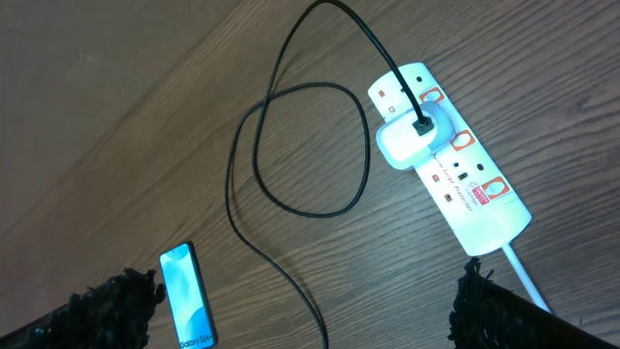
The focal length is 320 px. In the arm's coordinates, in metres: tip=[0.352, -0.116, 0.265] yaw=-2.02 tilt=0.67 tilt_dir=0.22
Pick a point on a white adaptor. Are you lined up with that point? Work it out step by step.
White adaptor: pixel (410, 139)
Where the gripper would land if lowered straight down: (421, 225)
Gap right in the picture ≈ -0.002 m
Gap up in the picture ≈ 0.085 m
Picture right, in the arm's axes = (cos(yaw), sin(yaw)) = (cos(-2.02), sin(-2.02)) = (-0.434, -0.901)
Picture up, in the arm's axes = (-sin(yaw), cos(yaw)) = (0.901, -0.434)
Move = gap right · picture right + gap up · picture up = -0.002 · (-0.434, -0.901) + 0.085 · (0.901, -0.434) = (0.077, -0.035) m
Goal = tip + move = (0.352, -0.116) + (0.077, -0.035) = (0.429, -0.151) m
Distance to move = √(0.077² + (-0.035)²) = 0.085 m
Lined up (within 0.02 m)? 0.085 ≥ 0.02, so no
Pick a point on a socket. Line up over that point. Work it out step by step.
Socket: pixel (476, 198)
Where the gripper would land if lowered straight down: (421, 225)
Gap right in the picture ≈ 0.053 m
Gap up in the picture ≈ 0.029 m
Picture right, in the arm's axes = (cos(yaw), sin(yaw)) = (cos(-2.02), sin(-2.02)) = (-0.434, -0.901)
Picture up, in the arm's axes = (-sin(yaw), cos(yaw)) = (0.901, -0.434)
Move = gap right · picture right + gap up · picture up = 0.053 · (-0.434, -0.901) + 0.029 · (0.901, -0.434) = (0.003, -0.060) m
Goal = tip + move = (0.352, -0.116) + (0.003, -0.060) = (0.355, -0.176) m
Distance to move = √(0.003² + (-0.060)²) = 0.060 m
Lined up before the move (within 0.02 m)? 0.060 ≥ 0.02, so no
